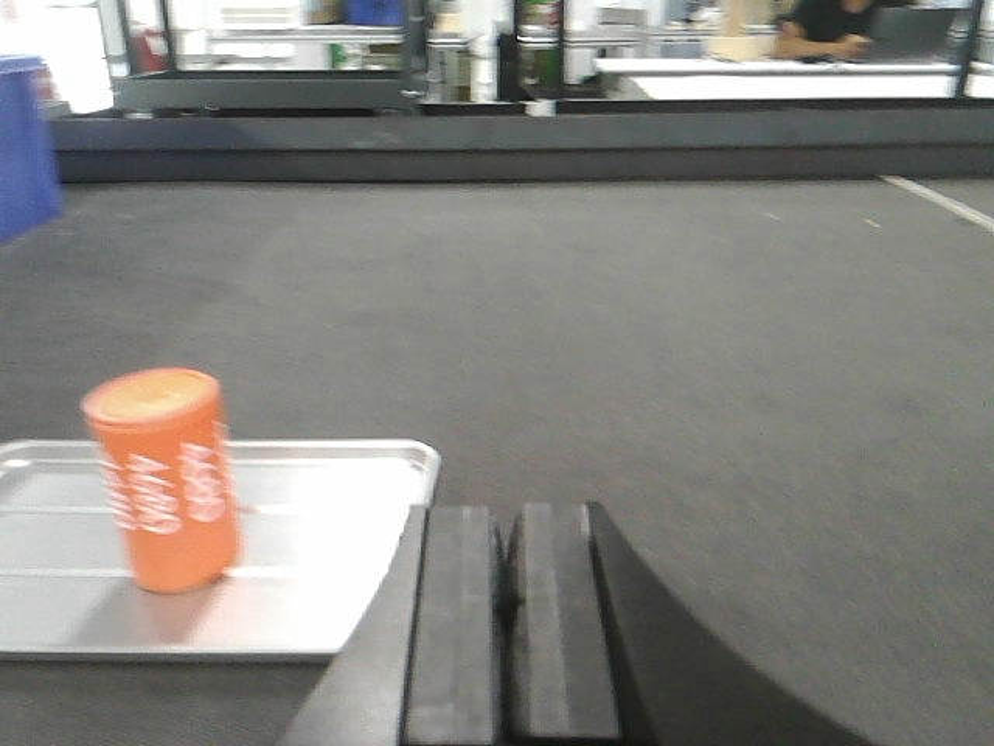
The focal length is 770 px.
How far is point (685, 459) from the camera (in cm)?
40.5
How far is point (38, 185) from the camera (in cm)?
82.0
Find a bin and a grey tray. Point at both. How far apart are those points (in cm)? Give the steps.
Bin: pixel (28, 179), depth ≈ 80.6 cm
Grey tray: pixel (322, 504), depth ≈ 37.4 cm
Gap in the image plane ≈ 47.1 cm
Depth gap = 80.6 - 37.4 = 43.2 cm
Distance = sqrt(gap in the image plane^2 + depth gap^2) = sqrt(47.1^2 + 43.2^2) = 63.9 cm
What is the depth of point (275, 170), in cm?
100.6
